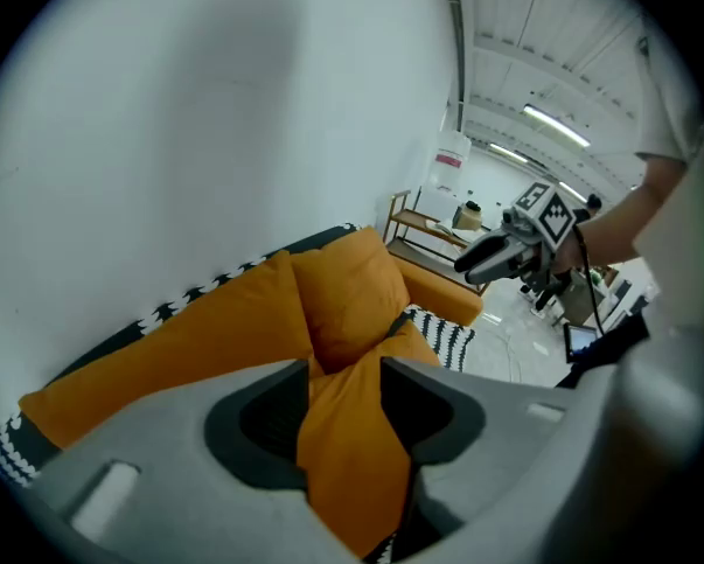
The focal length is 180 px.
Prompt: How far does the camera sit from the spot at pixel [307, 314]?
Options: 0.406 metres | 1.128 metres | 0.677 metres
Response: 0.406 metres

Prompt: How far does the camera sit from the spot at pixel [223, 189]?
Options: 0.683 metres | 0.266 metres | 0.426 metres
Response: 0.266 metres

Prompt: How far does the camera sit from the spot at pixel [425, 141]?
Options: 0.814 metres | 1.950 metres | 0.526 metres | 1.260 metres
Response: 1.260 metres

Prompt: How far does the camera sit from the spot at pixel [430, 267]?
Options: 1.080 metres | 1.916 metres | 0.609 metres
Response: 1.080 metres

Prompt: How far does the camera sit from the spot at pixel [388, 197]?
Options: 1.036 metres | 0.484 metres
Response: 1.036 metres

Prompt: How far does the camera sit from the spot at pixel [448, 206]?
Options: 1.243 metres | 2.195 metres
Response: 1.243 metres

